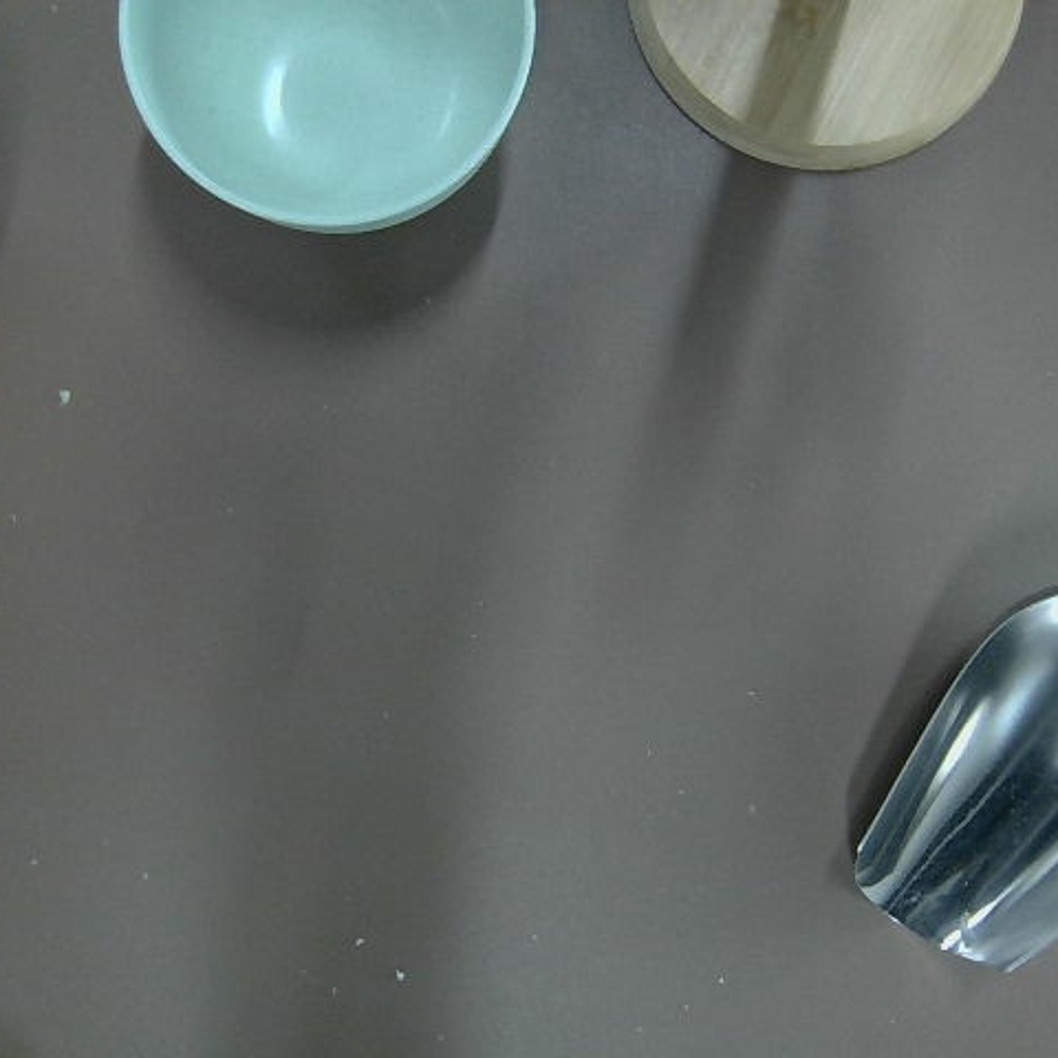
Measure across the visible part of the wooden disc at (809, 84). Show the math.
Real span ≈ 12.1 cm
Edge pixels: (662, 84), (988, 84)
Span in pixels = 988 − 662 = 326 px
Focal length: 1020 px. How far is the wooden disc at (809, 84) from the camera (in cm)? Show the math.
Distance from the camera = focal length × real span ÷ span in pixels = 1020 × 12.1 ÷ 326 = 37.9 cm
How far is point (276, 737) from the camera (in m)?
0.38
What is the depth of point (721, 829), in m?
0.38
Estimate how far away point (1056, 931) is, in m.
0.36
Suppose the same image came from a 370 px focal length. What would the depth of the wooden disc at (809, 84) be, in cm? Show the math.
Distance from the camera = focal length × real span ÷ span in pixels = 370 × 12.1 ÷ 326 = 13.7 cm
